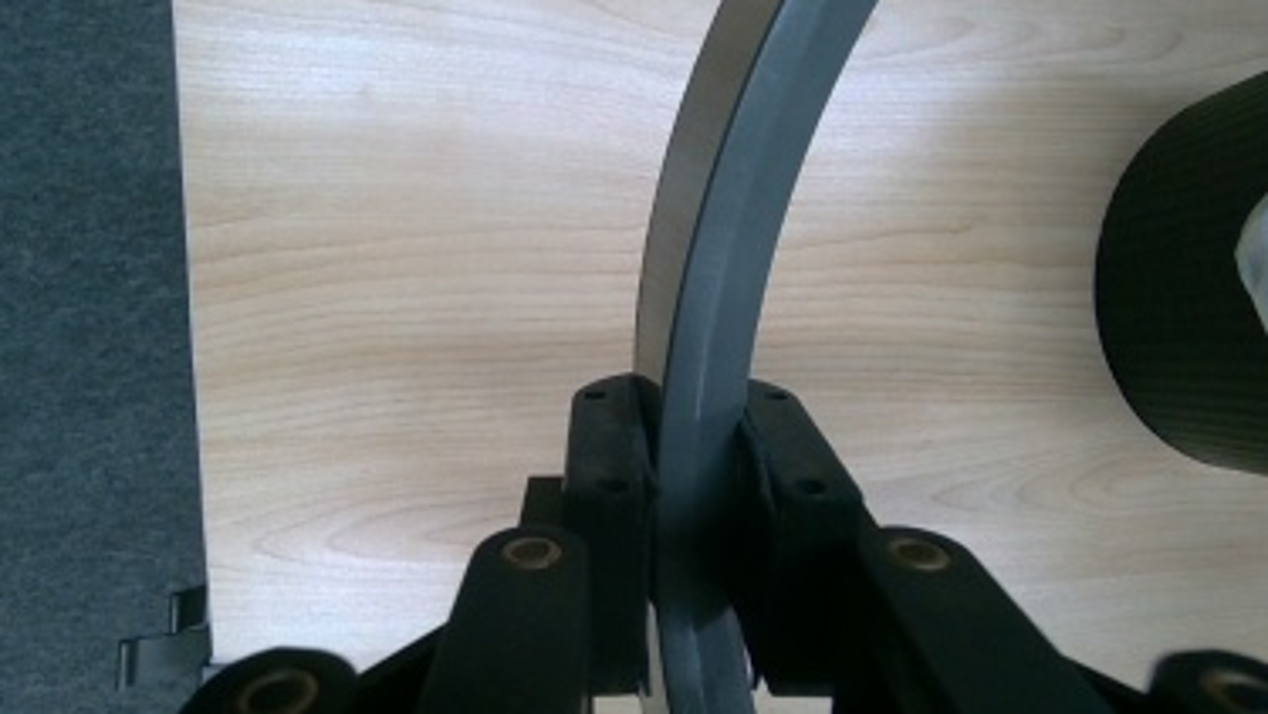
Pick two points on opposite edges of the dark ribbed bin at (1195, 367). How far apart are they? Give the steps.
Physical size ≈ 17.0 cm
Opposite edges: (1208, 99), (1208, 461)
Size in pixels = 461 − 99 = 362 px
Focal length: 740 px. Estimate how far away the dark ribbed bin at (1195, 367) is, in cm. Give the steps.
Distance = focal length × physical size ÷ size in pixels = 740 × 17.0 ÷ 362 = 34.8 cm
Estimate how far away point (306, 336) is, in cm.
29.7
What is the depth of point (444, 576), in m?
0.312
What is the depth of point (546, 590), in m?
0.068
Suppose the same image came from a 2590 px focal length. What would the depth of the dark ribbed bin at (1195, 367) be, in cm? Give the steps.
Distance = focal length × physical size ÷ size in pixels = 2590 × 17.0 ÷ 362 = 121.6 cm
